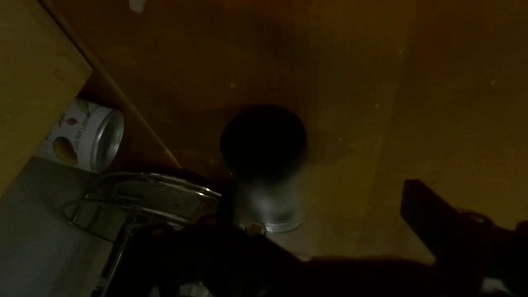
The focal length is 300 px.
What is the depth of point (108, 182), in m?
0.27
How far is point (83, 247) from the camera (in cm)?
31.2
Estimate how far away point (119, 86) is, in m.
0.17
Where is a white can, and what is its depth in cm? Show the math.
Location: (81, 142)
Edge pixels: (72, 166), (92, 103)
Size in pixels = √((92 - 72)² + (166 - 103)²) = 66 px
True size ≈ 3.8 cm
Distance = focal length · true size / size in pixels = 300 · 3.8 / 66 = 17.3 cm
